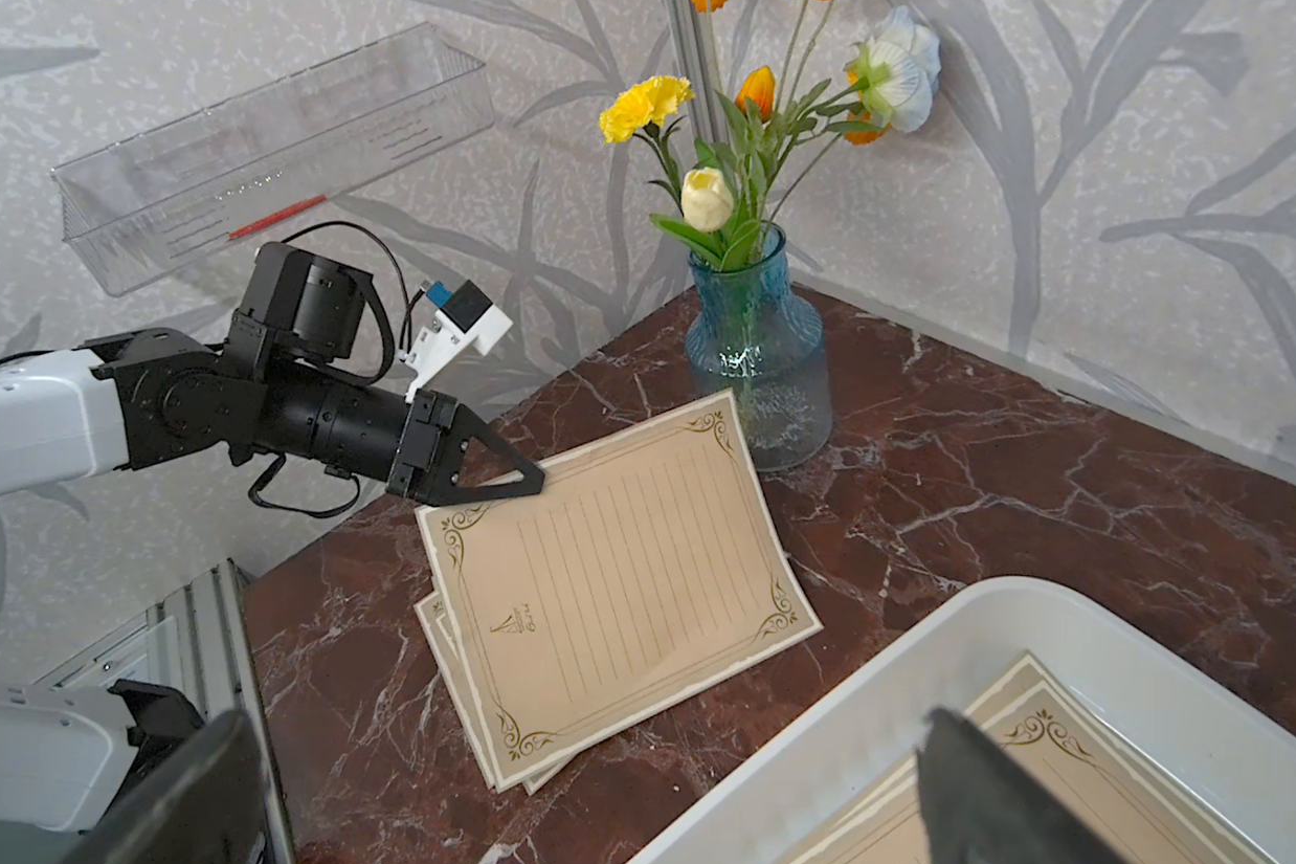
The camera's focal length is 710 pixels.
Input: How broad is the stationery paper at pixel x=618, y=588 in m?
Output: 0.25
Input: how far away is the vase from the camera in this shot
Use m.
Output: 0.59
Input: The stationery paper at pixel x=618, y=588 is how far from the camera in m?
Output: 0.53
